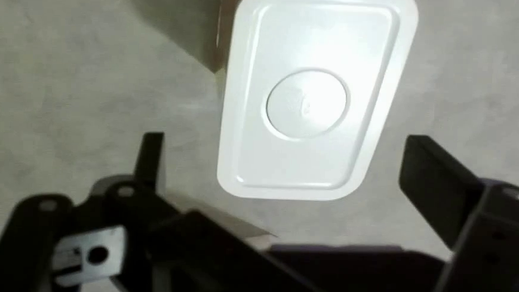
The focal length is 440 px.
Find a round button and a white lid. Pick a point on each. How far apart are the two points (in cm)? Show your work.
Round button: pixel (307, 98), depth ≈ 27.2 cm
White lid: pixel (322, 33), depth ≈ 25.0 cm
Gap in the image plane ≈ 3.7 cm
Depth gap = 27.2 - 25.0 = 2.2 cm
Total distance = sqrt(gap in the image plane^2 + depth gap^2) = sqrt(3.7^2 + 2.2^2) = 4.3 cm
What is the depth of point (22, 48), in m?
0.433
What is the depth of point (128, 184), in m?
0.116
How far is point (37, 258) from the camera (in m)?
0.089
